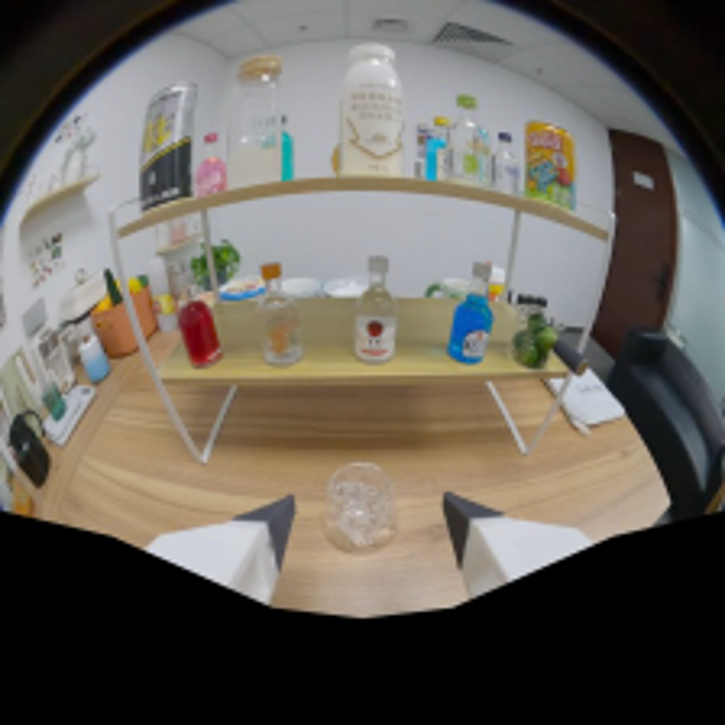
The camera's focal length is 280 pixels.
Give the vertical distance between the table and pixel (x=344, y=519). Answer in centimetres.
~6.1 cm

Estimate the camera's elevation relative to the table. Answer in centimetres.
~31.7 cm

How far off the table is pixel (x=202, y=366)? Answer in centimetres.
~16.1 cm

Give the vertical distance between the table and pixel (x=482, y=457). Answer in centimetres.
~0.0 cm

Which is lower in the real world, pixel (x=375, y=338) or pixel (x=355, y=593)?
pixel (x=355, y=593)

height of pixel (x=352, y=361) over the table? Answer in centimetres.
~16.0 cm

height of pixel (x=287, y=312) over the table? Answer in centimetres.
~21.6 cm

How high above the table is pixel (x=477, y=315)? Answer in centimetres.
~21.4 cm

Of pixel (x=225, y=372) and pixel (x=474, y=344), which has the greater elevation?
pixel (x=474, y=344)

